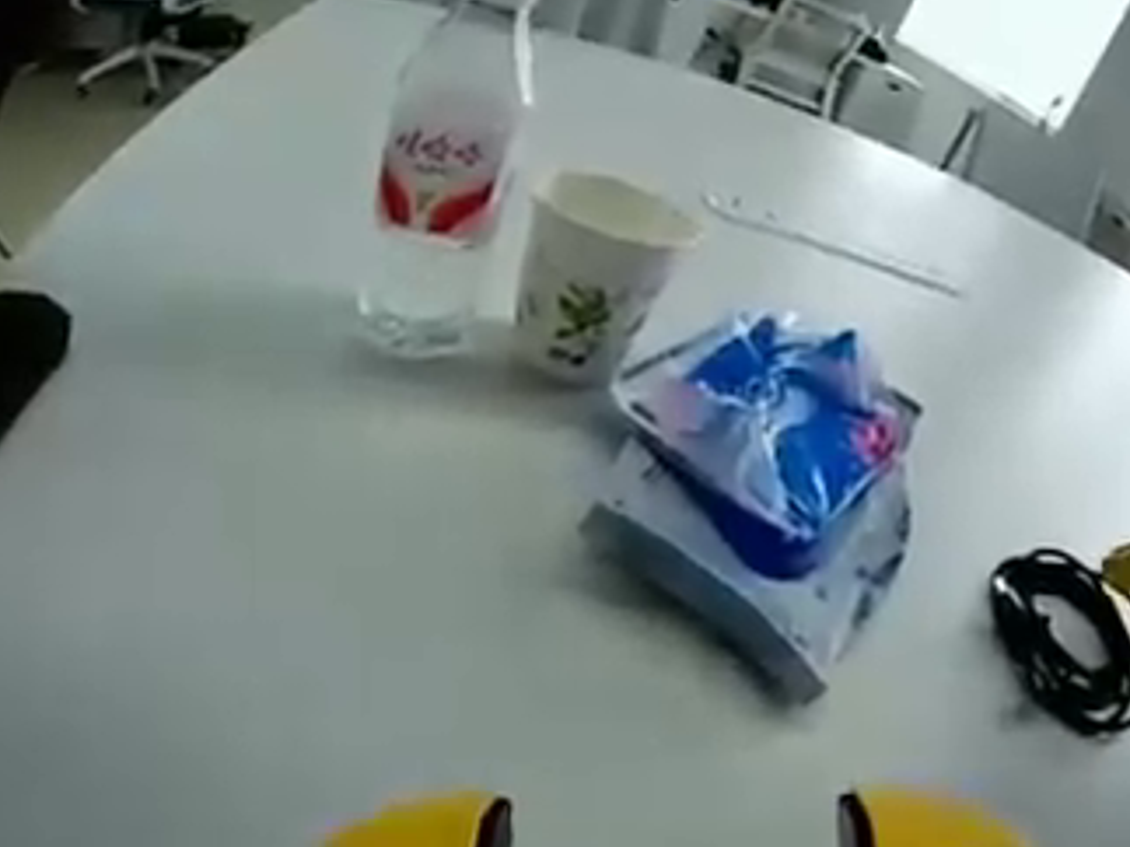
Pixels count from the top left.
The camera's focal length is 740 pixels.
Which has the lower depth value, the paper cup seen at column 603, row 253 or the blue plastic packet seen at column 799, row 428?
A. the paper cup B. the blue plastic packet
A. the paper cup
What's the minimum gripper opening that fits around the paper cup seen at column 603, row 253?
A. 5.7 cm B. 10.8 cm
A. 5.7 cm
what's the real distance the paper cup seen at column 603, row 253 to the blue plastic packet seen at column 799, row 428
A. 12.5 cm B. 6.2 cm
A. 12.5 cm
